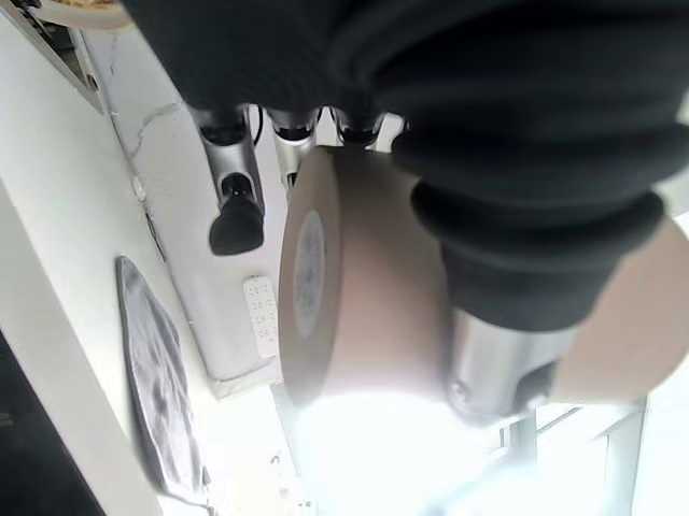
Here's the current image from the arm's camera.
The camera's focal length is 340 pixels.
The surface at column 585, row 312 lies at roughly 0.069 m from the camera.
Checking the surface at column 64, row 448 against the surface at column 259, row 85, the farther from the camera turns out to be the surface at column 64, row 448.
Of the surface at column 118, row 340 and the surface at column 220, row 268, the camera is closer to the surface at column 118, row 340.
